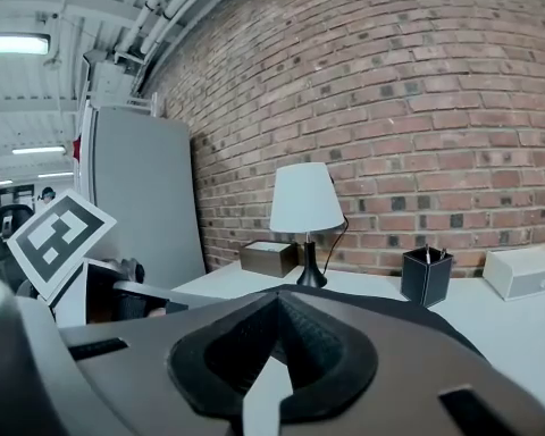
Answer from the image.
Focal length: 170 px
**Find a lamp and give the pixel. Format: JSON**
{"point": [304, 198]}

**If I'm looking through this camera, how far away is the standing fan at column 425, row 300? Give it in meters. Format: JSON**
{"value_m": null}

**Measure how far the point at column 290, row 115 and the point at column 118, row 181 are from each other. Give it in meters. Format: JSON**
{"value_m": 0.79}

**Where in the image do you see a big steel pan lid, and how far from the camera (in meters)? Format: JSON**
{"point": null, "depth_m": null}

